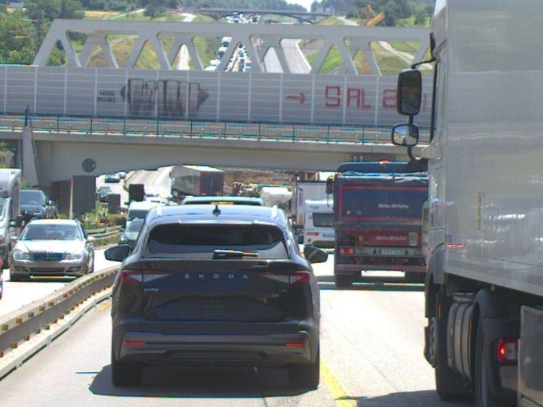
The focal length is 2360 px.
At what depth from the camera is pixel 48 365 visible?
2312 centimetres

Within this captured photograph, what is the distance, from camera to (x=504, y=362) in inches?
623

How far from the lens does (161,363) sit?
19.5m

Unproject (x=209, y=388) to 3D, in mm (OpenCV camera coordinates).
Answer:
(-543, 1599, 20612)

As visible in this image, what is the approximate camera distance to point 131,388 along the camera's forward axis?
2028cm

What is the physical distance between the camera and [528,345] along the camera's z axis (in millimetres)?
14843

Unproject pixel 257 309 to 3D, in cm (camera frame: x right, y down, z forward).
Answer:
(-12, 87, 1937)

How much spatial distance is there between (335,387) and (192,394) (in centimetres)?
124

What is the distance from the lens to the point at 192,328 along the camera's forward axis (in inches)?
761

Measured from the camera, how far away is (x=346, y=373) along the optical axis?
2274 cm

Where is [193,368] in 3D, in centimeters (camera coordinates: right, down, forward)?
(-65, 137, 1963)

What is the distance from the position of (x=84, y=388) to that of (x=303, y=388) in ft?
6.96

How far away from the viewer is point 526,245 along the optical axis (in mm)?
14093

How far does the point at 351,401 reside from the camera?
765 inches
